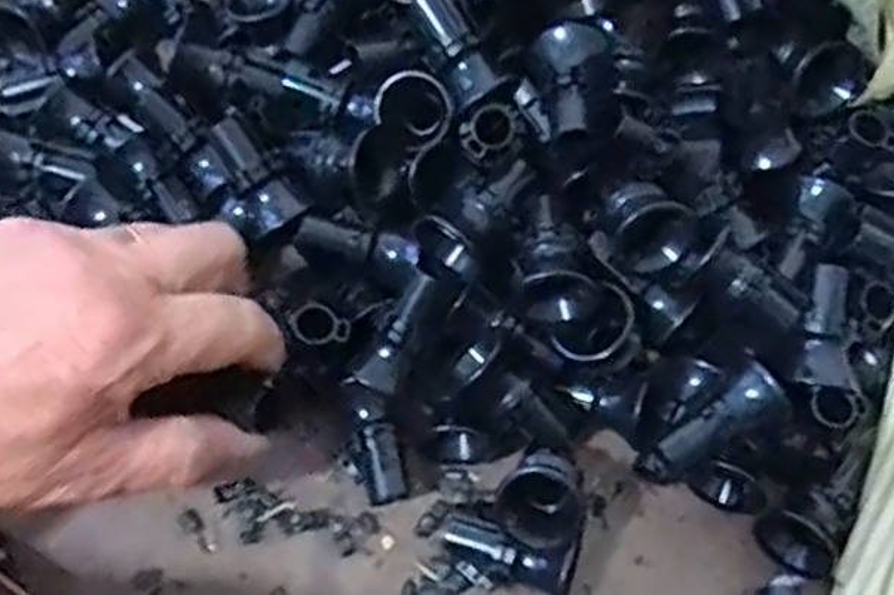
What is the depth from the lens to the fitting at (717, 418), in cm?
32.0
